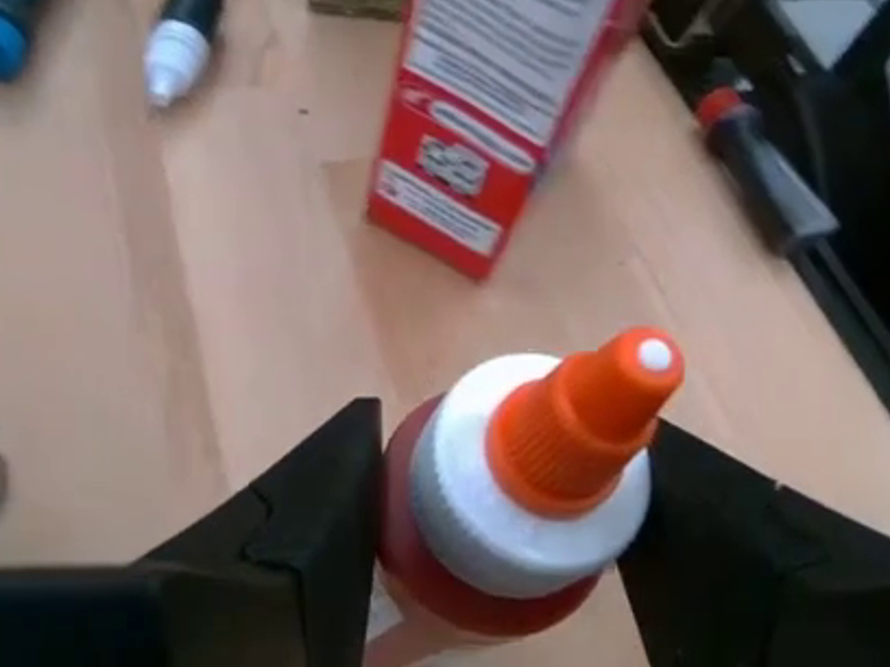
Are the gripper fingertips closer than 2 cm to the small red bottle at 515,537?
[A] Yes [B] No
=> [B]
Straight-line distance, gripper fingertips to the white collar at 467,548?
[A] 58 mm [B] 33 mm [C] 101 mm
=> [B]
